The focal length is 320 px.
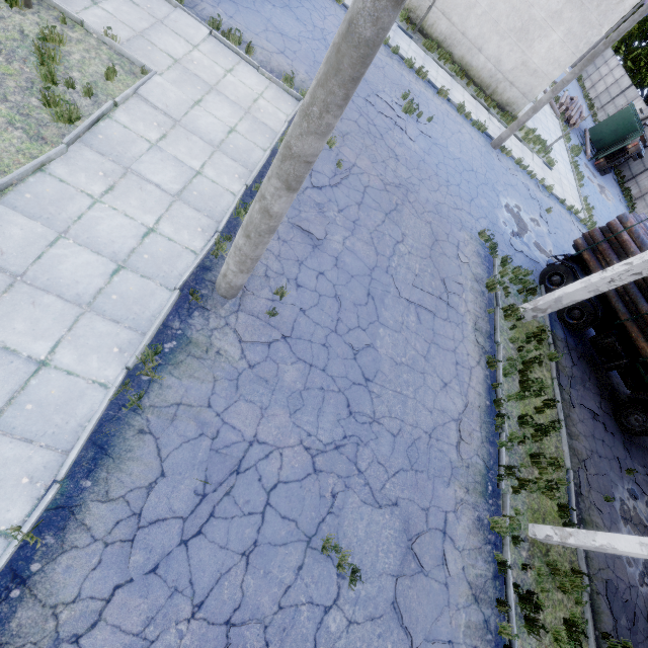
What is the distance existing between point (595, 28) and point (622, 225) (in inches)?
531

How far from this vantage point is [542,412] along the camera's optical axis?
10203 mm

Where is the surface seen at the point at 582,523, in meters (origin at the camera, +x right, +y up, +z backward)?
(7.47, -5.78, -9.36)

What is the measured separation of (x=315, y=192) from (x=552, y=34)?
19069 mm

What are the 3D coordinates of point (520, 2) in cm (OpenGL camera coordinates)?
(1016, 1659, -1672)

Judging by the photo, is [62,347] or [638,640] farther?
[638,640]

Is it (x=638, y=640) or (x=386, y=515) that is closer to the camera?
(x=386, y=515)

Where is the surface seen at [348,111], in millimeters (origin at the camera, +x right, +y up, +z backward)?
(891, 7616, -11633)

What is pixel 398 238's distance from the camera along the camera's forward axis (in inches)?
402

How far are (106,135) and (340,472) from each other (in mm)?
8327

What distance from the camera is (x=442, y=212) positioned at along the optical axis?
40.1ft

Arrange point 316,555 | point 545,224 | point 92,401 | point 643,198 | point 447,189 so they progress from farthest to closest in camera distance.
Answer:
point 643,198, point 545,224, point 447,189, point 316,555, point 92,401

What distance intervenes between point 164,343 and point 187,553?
3.26m

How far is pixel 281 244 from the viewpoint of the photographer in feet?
25.7

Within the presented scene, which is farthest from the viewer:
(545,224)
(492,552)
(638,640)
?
(545,224)

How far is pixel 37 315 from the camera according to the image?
16.3 feet

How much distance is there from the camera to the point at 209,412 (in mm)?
5625

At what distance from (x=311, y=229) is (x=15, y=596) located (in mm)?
7969

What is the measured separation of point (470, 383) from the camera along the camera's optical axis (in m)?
9.28

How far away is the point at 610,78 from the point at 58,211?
58396 millimetres

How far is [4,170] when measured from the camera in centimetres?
549

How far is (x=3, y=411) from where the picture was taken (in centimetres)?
438
